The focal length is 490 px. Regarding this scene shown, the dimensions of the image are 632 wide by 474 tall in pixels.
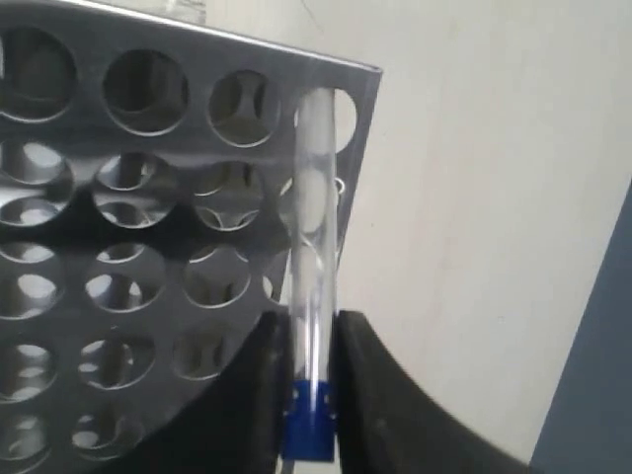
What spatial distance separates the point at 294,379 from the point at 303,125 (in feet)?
0.24

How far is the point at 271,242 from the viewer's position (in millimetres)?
156

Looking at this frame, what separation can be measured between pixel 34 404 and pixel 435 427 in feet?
0.39

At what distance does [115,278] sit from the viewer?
0.14m

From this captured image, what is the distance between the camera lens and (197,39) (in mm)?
125

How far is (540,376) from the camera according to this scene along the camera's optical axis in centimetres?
41.0

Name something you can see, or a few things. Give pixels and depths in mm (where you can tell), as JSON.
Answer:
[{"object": "blue cap", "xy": [307, 427], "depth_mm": 95}, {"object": "blue-capped tube", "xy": [313, 247]}, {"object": "rack", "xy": [84, 134], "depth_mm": 121}]

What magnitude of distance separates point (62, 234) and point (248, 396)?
7.7 cm

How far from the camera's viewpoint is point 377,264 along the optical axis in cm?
29.2

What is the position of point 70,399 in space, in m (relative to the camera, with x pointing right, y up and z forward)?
(-0.071, -0.053, 0.142)

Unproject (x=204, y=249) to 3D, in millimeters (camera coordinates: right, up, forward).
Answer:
(-33, -10, 147)

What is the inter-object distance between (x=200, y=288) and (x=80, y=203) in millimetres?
44

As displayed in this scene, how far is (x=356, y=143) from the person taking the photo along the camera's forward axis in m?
0.16

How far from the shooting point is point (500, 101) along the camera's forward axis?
0.30 meters

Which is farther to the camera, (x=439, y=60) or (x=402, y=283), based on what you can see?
(x=402, y=283)

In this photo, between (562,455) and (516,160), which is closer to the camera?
(516,160)

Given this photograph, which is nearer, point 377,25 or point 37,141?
point 37,141

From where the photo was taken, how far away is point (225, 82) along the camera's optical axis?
13.5cm
